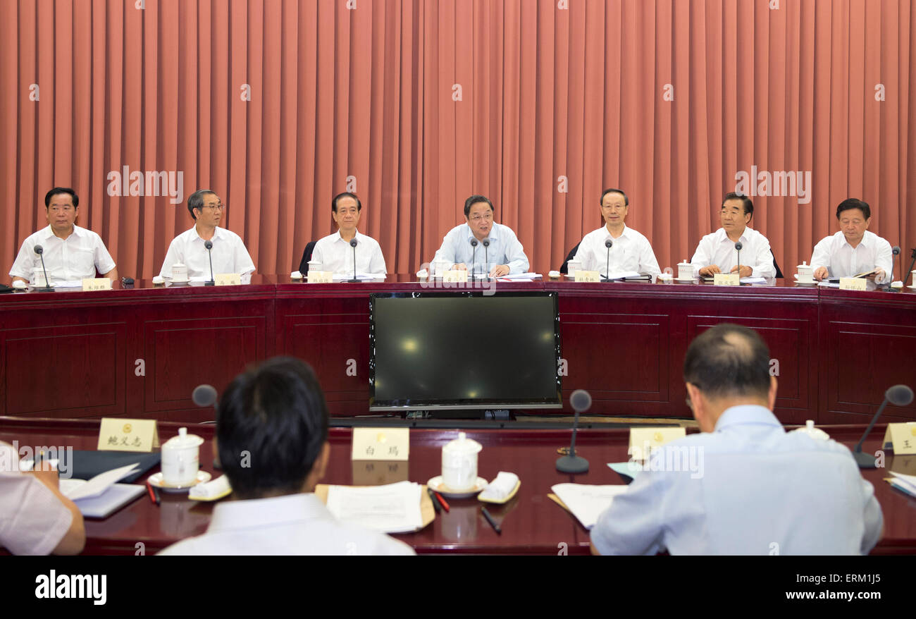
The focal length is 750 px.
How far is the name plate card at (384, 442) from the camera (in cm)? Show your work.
Opposite edges: (352, 444), (409, 444)
Physical size ≈ 12.2 cm
Size in pixels = 409 - 352 = 57 px
Depth = focal length · physical size / size in pixels = 750 · 12.2 / 57 = 160.5 cm
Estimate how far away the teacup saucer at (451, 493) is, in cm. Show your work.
Opposite edges: (426, 485), (485, 487)
Physical size ≈ 10.8 cm
Size in pixels = √((485 - 426)² + (487 - 485)²) = 59 px
Depth = focal length · physical size / size in pixels = 750 · 10.8 / 59 = 137.3 cm
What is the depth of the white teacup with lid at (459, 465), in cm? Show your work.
Opposite edges: (461, 432), (461, 490)
Physical size ≈ 10.7 cm
Size in pixels = 490 - 432 = 58 px
Depth = focal length · physical size / size in pixels = 750 · 10.7 / 58 = 138.4 cm
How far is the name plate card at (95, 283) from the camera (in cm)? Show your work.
Opposite edges: (81, 285), (112, 283)
Physical size ≈ 13.6 cm
Size in pixels = √((112 - 81)² + (285 - 283)²) = 31 px
Depth = focal length · physical size / size in pixels = 750 · 13.6 / 31 = 329.0 cm
